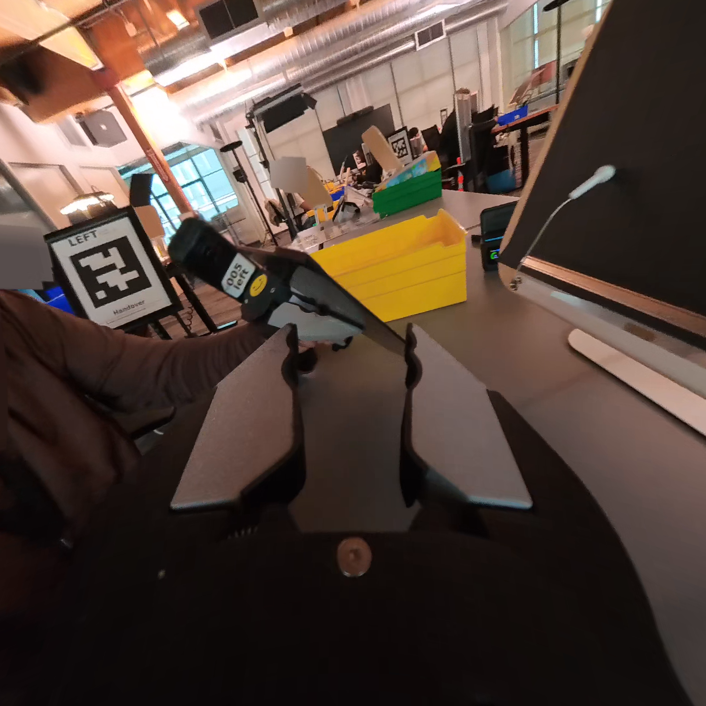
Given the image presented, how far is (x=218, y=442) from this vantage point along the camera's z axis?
2.93 inches

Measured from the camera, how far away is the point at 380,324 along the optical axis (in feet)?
0.669

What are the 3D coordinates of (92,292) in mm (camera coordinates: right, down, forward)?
(-686, -158, 779)

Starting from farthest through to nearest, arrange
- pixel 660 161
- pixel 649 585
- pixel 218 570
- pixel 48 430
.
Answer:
pixel 48 430 > pixel 660 161 > pixel 649 585 > pixel 218 570

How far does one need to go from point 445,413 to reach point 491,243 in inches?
19.03

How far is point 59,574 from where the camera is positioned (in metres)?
0.324

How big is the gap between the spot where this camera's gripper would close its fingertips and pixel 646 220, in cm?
19.4

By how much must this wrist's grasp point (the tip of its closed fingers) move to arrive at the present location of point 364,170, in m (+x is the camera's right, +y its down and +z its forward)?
(0.174, -2.818, 4.434)

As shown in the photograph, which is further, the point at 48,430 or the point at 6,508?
the point at 48,430

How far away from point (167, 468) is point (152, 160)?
5946mm

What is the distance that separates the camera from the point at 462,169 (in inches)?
84.10

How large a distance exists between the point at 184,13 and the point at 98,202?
382.4cm

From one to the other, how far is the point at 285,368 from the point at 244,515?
0.049m

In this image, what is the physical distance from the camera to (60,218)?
3961 millimetres

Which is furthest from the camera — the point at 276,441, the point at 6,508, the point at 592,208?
the point at 6,508

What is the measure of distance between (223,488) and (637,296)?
0.788ft

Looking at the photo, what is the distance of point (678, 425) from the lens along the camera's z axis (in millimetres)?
209

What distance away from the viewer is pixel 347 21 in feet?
15.034

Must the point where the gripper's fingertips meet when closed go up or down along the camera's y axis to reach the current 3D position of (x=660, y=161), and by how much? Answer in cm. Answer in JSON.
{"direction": "up", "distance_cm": 10.1}

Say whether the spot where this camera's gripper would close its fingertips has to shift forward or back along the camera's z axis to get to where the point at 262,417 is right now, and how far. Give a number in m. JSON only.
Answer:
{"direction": "back", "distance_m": 0.071}

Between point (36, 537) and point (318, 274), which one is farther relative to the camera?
point (36, 537)

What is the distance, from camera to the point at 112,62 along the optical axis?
147.04 inches

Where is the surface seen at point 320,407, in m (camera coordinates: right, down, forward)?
(-0.039, 0.066, 0.360)

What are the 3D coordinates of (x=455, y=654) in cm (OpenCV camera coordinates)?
(1.4, 4.1, 4.0)

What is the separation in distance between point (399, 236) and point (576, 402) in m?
0.442

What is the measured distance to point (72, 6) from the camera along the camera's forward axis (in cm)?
322.2

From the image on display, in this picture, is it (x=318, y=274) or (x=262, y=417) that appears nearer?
(x=262, y=417)
